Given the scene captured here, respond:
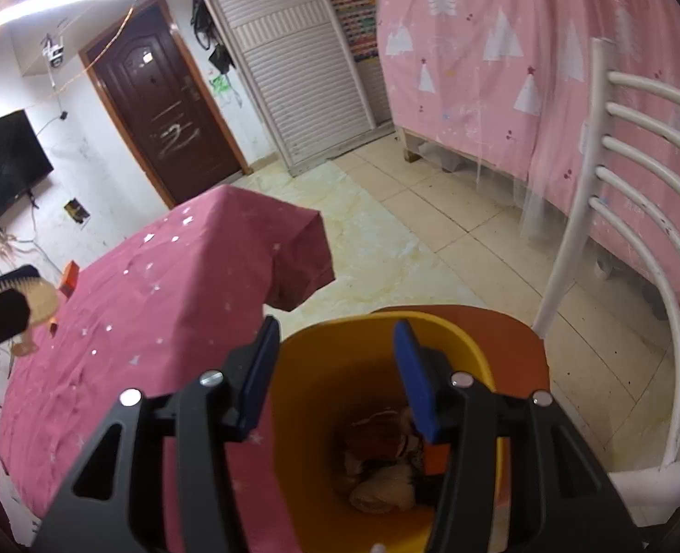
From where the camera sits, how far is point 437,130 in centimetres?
120.3

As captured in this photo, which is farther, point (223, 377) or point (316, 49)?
point (316, 49)

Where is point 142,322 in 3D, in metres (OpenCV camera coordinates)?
(-0.154, 0.039, 0.183)

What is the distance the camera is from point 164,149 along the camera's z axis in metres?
2.072

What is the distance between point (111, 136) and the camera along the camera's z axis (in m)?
1.697

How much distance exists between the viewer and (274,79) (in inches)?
61.13

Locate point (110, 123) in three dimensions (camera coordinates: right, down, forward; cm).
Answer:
(-205.8, -132.1, 162.8)

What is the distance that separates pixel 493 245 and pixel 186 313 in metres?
1.162

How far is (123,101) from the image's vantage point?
63.23 inches

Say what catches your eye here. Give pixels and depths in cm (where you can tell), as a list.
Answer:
- yellow trash bin [312,396]: 31.4 cm
- brown door [166,119]: 192.0 cm
- white chair [632,197]

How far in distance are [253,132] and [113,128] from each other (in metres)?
1.386

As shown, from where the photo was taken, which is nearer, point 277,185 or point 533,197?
point 533,197

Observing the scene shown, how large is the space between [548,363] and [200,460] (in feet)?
3.170

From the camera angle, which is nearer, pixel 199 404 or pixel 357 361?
pixel 199 404

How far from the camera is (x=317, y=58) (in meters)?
1.543

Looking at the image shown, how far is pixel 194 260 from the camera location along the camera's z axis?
0.215m

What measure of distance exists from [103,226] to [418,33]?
242.6cm

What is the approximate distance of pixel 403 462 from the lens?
31.1cm
